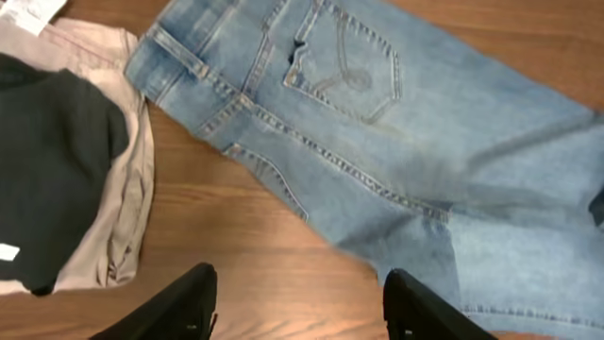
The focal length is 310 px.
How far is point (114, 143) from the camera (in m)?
0.275
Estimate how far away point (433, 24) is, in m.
0.380
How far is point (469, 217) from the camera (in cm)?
40.0
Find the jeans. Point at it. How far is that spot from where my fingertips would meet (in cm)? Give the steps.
Where the fingertips would meet: pixel (300, 279), depth ≈ 9.5 cm
Jeans: pixel (378, 123), depth ≈ 37.6 cm
Forward = object depth − fingertip depth = 37.6 − 9.5 = 28.1 cm
Right of the fingertips ≈ 9.3 cm
Down from the fingertips ≈ -9.2 cm
Total distance = √(forward² + right² + down²) = √(28.1² + 9.3² + (-9.2)²) = 31.0 cm
